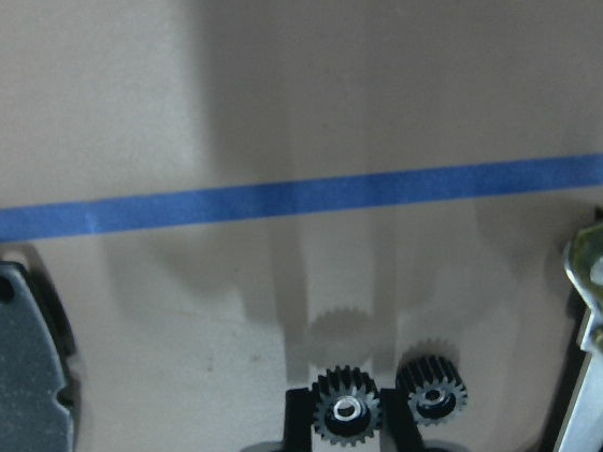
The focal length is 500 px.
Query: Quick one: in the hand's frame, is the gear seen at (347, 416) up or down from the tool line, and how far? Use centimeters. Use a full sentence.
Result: In the end effector frame, the vertical misalignment between the approach axis and the gear seen at (347, 416) is 0.3 centimetres up.
